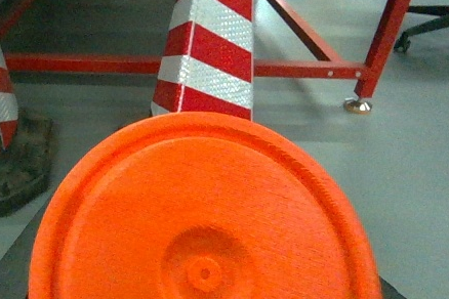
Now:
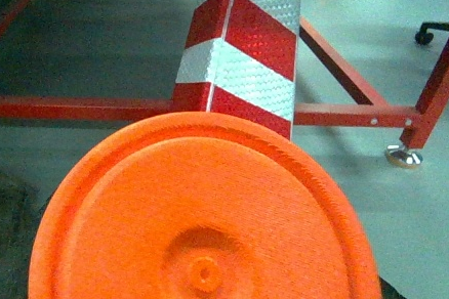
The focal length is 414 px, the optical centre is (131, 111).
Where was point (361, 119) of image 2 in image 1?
[319, 72]
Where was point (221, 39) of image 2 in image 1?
out of view
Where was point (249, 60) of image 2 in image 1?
[219, 5]
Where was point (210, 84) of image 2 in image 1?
[191, 24]
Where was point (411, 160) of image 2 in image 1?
[363, 107]
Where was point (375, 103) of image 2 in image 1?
[332, 60]
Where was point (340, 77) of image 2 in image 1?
[309, 44]
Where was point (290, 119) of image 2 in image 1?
[250, 50]
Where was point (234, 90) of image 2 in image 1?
[208, 27]
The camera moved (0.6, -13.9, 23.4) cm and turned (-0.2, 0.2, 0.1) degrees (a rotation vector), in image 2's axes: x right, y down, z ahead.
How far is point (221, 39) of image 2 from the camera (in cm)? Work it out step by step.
Same point in image 1: out of view, so can't triangulate
Depth by eye ≈ 54.0 cm
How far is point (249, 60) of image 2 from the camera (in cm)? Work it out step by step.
Same point in image 1: (219, 5)
Lens distortion: small
Without the rotation = (219, 5) rotated by (0.2, -0.2, -0.1) degrees = (217, 3)
Parallax in y = 3 − 60 = -57 px
Pixels from centre = 3 − 111 = -108 px
Depth = (focal length × move down − pixels from centre × move ahead) ÷ parallax = (414 × (-13.9) − (-108) × 23.4) ÷ (-57) = (-5754.6 − (-2527.2)) ÷ (-57) = -3227.4 ÷ (-57) = 56.6 cm
